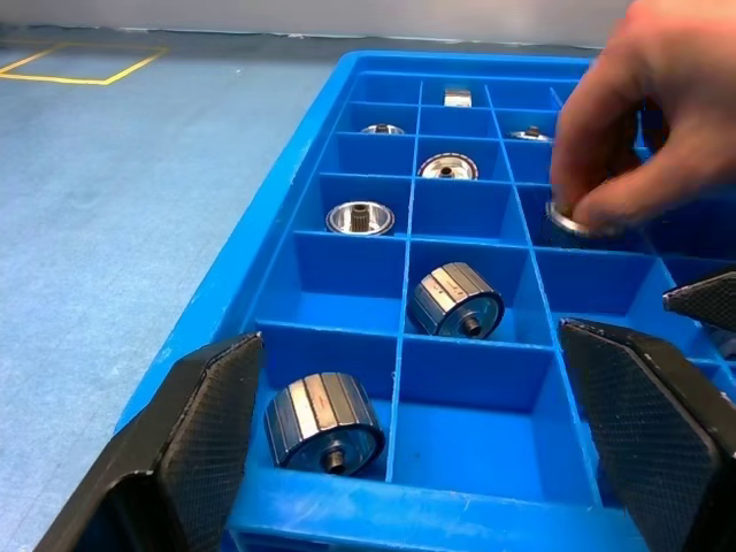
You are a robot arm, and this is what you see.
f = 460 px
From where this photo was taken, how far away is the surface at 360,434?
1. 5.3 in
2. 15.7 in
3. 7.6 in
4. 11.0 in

1. 5.3 in

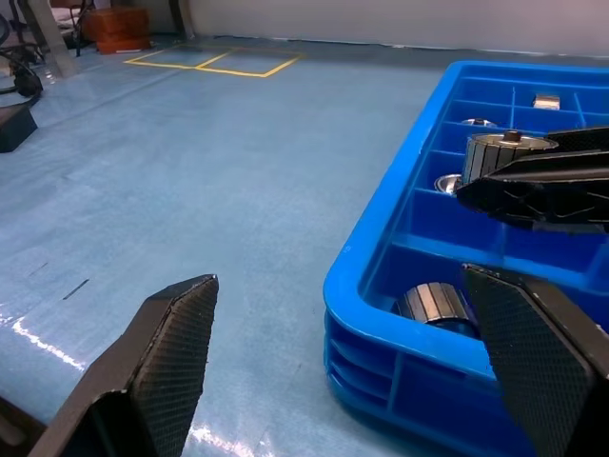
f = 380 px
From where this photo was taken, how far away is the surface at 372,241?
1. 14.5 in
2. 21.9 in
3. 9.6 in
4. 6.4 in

4. 6.4 in

